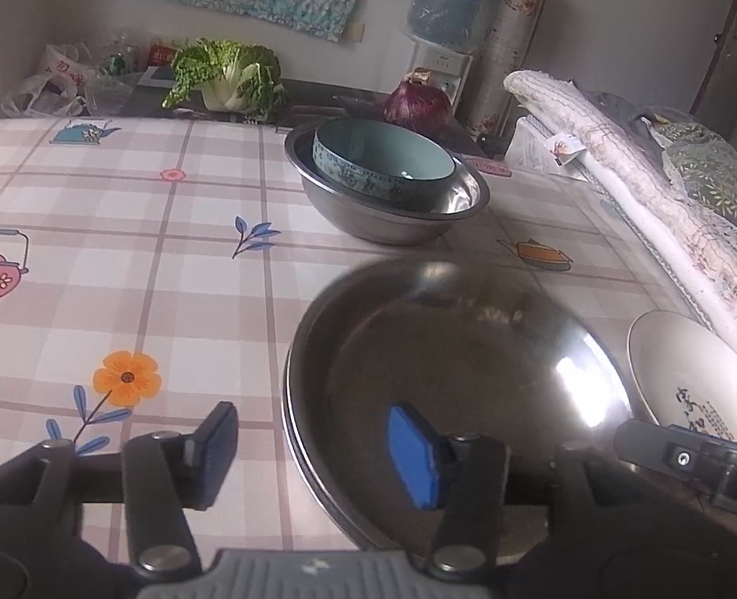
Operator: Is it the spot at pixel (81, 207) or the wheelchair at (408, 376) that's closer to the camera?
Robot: Not in view
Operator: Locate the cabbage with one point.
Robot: (229, 72)
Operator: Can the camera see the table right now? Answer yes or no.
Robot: Yes
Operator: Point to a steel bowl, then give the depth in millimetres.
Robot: (389, 225), 358 millimeters
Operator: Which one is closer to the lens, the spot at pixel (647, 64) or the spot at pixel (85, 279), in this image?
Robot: The spot at pixel (85, 279)
